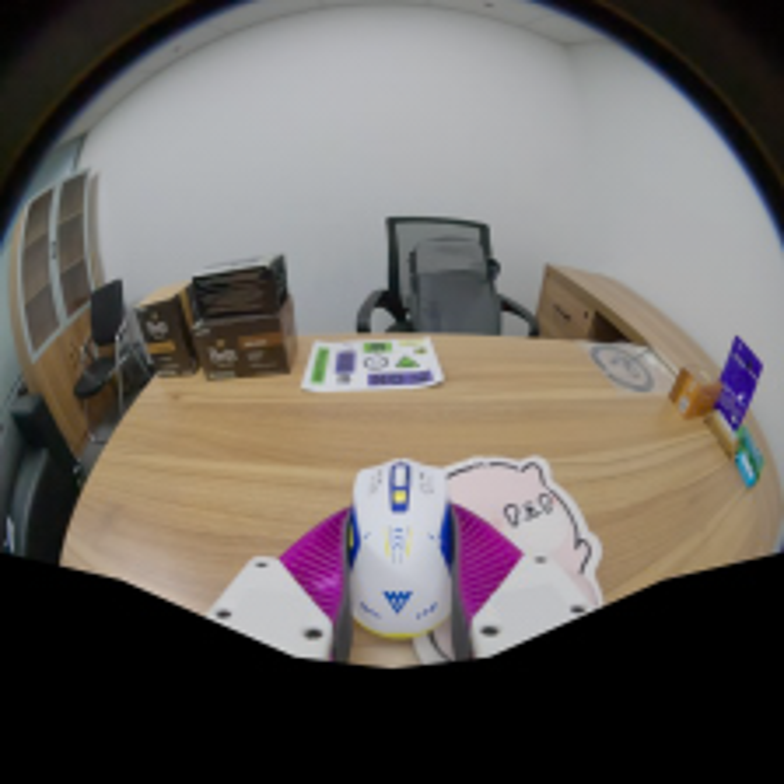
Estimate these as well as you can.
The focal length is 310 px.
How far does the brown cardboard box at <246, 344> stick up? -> 95 mm
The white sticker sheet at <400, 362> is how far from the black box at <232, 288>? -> 279 mm
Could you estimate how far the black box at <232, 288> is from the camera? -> 372 mm
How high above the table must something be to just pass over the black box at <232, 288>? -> 171 mm
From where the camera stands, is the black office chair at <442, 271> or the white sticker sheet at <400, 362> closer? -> the white sticker sheet
